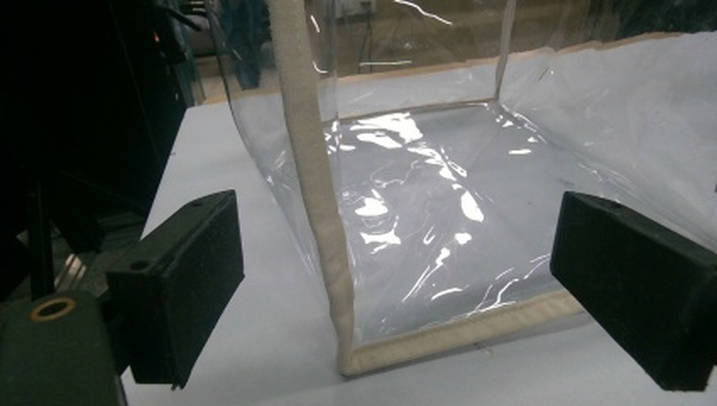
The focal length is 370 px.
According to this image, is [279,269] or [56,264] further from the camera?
[56,264]

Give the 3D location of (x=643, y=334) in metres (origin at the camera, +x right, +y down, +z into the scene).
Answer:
(0.059, 0.027, 0.076)

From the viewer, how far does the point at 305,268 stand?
7.66 inches

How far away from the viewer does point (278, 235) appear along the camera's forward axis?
21.6 centimetres

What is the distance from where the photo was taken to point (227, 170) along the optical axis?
28.6cm

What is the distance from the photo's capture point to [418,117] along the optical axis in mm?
350

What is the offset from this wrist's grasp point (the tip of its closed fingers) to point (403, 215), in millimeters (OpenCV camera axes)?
(18, 0, 112)

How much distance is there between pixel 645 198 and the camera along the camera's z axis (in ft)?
0.743

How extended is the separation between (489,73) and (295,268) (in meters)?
0.388

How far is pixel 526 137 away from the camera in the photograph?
0.306 metres

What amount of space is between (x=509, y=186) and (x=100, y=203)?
4.711 feet

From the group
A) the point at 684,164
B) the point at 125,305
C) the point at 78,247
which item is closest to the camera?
the point at 125,305

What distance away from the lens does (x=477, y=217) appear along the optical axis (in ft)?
0.722

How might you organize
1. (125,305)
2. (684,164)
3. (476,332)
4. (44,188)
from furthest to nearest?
(44,188)
(684,164)
(476,332)
(125,305)

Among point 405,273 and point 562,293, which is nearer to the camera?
point 562,293

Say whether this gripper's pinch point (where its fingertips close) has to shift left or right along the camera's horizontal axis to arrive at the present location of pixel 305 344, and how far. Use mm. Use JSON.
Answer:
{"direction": "left", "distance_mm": 32}

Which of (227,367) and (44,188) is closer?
(227,367)

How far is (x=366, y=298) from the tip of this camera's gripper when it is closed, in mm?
73

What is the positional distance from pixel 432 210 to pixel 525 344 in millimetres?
98

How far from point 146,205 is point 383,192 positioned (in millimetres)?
1280

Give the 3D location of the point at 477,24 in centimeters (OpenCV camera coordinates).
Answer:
(13.4, -20.2, 41.2)

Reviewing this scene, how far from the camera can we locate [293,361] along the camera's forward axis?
0.489ft

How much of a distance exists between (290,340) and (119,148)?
1354 mm

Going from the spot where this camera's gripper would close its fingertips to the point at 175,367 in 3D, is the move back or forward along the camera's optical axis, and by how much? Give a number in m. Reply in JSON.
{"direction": "back", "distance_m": 0.048}

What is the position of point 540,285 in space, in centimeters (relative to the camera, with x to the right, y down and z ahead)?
(8.7, 3.9, 17.5)

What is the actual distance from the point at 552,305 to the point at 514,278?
0.091ft

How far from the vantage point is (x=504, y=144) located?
296 mm
